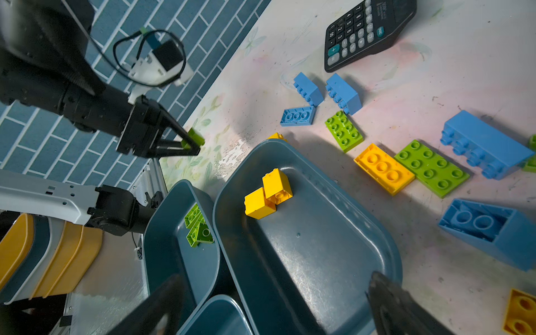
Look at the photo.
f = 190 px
Estimate how far from the lens the green brick at (438, 173) is. Measure in metres.
Answer:
0.204m.
Estimate how far from the lens the black calculator at (367, 29) is. Measure in metres.
Answer:
0.313m.
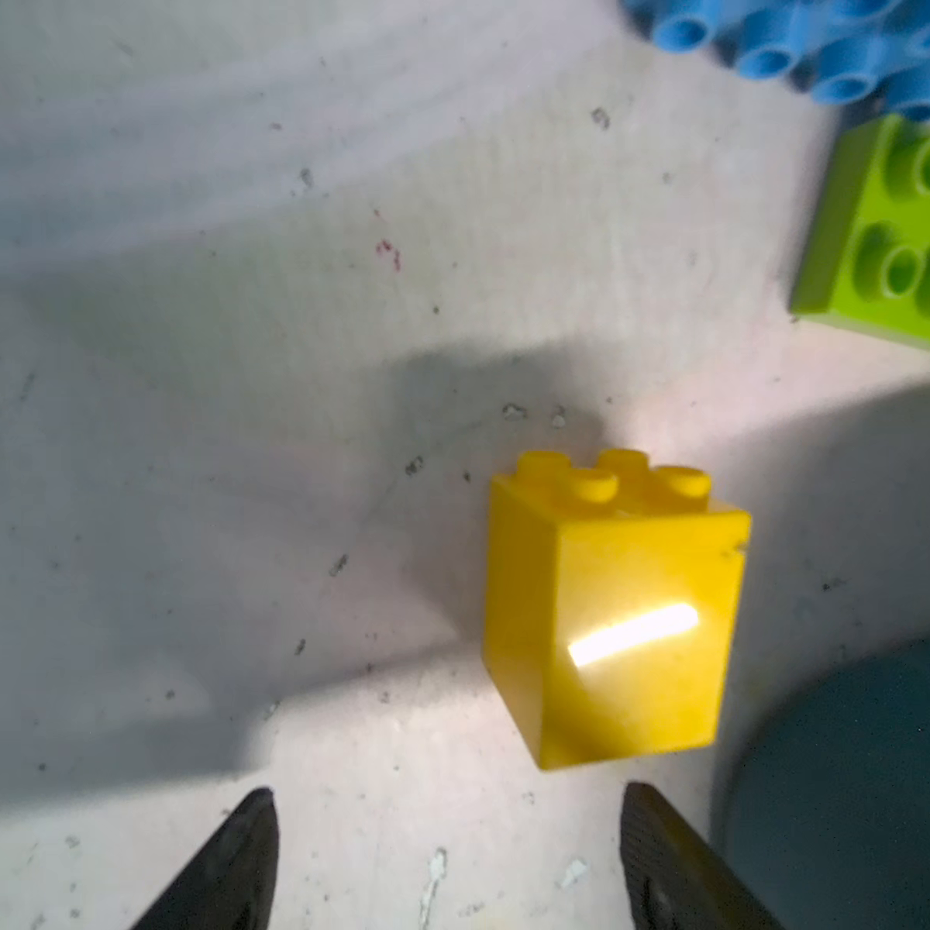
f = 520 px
Estimate how far from the lens the light blue lego at (904, 49) is. Measure in metres.
Answer:
0.084m.
Estimate how far from the lens the yellow brick at (614, 547) is. Measure in metres.
Answer:
0.076m.
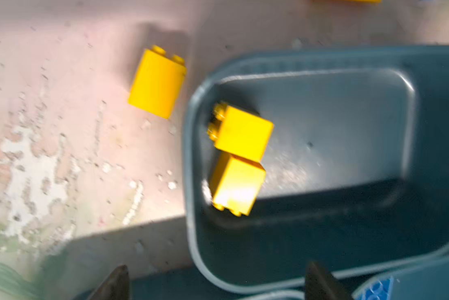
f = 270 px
Estimate how far from the lens the yellow brick at (160, 72) is. Measure in metres.
Answer:
0.200m.
Estimate how far from the lens the dark teal shallow plastic tray at (375, 161) is. Measure in metres.
Answer:
0.283m.
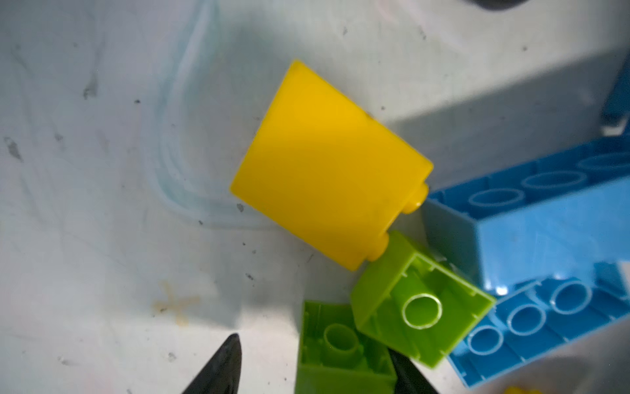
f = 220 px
Estimate how far from the lens the small lime green lego at (418, 308) is. Measure in metres.
Answer:
0.073m.
